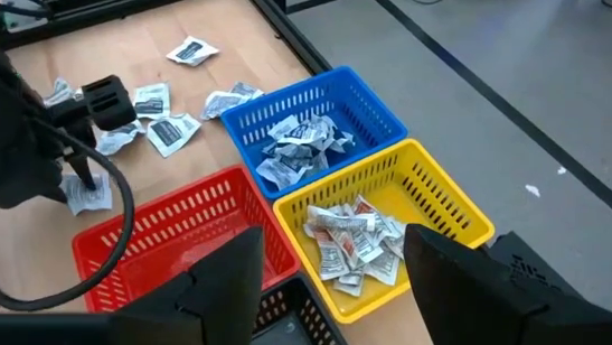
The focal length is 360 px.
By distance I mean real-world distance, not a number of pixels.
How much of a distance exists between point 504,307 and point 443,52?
187.6cm

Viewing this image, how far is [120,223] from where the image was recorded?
29.4 centimetres

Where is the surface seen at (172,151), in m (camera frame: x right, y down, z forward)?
(-0.148, -0.023, 0.399)

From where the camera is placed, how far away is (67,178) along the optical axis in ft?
1.23

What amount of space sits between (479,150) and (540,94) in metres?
0.47

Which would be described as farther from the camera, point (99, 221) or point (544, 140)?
point (544, 140)

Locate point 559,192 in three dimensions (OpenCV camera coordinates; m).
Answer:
(0.903, 0.070, 1.299)

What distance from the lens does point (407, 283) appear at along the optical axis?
0.885 feet

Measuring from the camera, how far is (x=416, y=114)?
1499 mm

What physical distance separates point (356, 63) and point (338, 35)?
225 millimetres

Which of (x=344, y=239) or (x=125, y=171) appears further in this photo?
(x=125, y=171)

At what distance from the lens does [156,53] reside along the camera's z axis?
48.9 cm

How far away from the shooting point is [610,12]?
194.0 cm

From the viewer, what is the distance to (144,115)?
422 millimetres

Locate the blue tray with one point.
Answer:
(319, 114)

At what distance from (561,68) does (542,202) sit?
79.3 centimetres

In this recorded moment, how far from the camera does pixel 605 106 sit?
155.0 cm

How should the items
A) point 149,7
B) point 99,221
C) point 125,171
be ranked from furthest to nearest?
point 149,7 > point 125,171 > point 99,221
